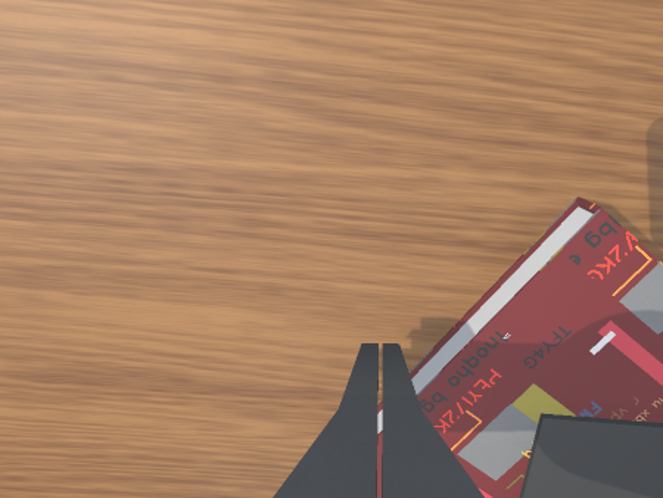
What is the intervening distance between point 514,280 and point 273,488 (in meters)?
0.128

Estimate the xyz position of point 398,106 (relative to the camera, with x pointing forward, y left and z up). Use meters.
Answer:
(0.130, -0.021, 0.044)

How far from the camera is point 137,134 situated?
141 mm

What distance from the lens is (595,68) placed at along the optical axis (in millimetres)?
121

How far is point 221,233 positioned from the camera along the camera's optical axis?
0.149 meters

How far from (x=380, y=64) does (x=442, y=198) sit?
4.6 centimetres

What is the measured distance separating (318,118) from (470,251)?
6.6cm

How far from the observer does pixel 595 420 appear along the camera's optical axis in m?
0.140

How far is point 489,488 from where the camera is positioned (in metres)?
0.155

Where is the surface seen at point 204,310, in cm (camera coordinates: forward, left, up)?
(15.9, 4.4, -2.1)

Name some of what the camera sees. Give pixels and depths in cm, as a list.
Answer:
- tile (613, 479): 14.6 cm
- book (634, 364): 13.4 cm

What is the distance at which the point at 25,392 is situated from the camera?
177 millimetres

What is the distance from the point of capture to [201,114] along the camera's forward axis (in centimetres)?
13.7

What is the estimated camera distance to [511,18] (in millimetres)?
119
